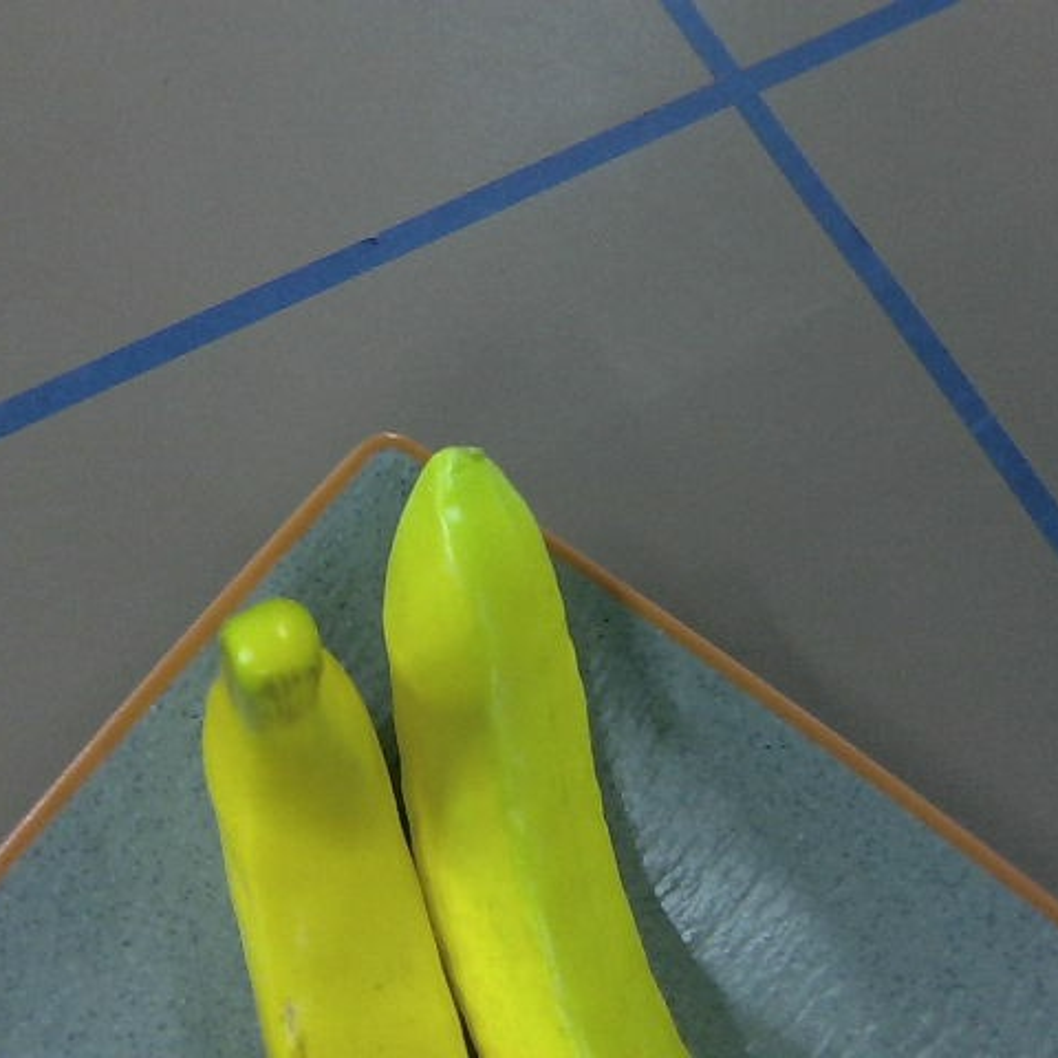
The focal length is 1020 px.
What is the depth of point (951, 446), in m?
0.314
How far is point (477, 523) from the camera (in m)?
0.202
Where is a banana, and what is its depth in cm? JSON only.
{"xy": [510, 838], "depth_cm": 19.4}
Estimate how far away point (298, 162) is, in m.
0.319
